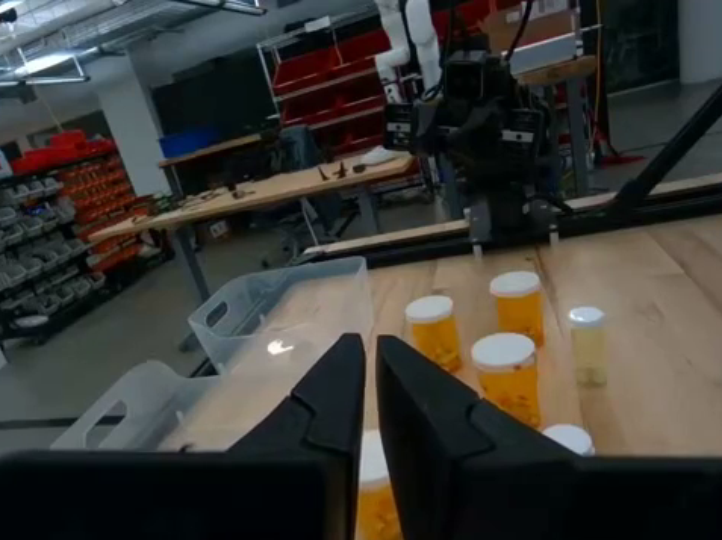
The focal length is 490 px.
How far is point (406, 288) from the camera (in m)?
0.693
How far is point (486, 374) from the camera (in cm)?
35.8
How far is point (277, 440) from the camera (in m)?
0.062
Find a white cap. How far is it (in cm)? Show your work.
Position in the image: (501, 353)
Edge pixels: (471, 352), (535, 352)
Apparent size = 535 - 471 = 64 px
Real size ≈ 4.5 cm
Depth = focal length × real size / apparent size = 490 × 4.5 / 64 = 34.5 cm
